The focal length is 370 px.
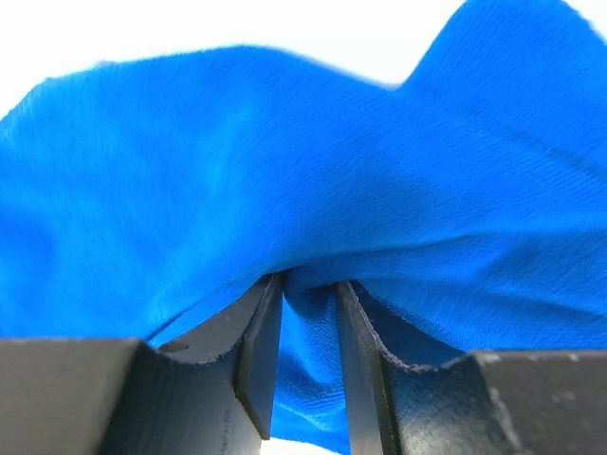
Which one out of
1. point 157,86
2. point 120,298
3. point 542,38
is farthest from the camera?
point 120,298

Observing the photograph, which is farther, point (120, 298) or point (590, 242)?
point (120, 298)

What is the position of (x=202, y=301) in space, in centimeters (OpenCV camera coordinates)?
(-4.5, 2.8, 15.4)

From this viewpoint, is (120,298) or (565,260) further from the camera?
(120,298)

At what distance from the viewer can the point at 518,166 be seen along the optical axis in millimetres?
113

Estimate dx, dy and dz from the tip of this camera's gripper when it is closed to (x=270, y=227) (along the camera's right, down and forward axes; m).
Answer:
(-0.012, -0.020, -0.021)

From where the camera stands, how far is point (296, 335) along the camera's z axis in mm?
150

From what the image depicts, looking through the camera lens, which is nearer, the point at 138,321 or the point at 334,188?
the point at 334,188

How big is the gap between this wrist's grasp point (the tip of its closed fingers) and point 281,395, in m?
0.052

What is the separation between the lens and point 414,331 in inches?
3.33

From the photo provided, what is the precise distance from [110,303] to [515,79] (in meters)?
0.183

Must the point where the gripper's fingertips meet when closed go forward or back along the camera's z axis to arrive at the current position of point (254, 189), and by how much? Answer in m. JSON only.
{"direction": "back", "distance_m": 0.023}

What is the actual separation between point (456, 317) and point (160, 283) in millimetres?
121

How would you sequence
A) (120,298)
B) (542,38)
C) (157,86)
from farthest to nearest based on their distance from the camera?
(120,298)
(157,86)
(542,38)

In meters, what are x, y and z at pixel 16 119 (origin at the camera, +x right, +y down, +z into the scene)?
(-0.109, -0.042, 0.137)

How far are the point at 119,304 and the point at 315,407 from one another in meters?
0.100

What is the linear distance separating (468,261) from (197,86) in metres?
0.107

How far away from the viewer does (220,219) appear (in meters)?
0.136

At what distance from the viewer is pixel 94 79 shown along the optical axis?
0.124 meters

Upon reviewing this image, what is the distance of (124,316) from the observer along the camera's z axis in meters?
0.173

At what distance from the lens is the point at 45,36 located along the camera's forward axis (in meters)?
0.120

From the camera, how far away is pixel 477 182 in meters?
0.116

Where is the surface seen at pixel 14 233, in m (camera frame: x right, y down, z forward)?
(-0.129, 0.000, 0.160)

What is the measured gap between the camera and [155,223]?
147 mm

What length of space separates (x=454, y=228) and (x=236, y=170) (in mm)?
76

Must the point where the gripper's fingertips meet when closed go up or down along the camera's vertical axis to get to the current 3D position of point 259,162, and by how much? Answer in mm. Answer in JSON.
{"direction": "up", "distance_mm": 41}

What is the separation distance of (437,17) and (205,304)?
130mm
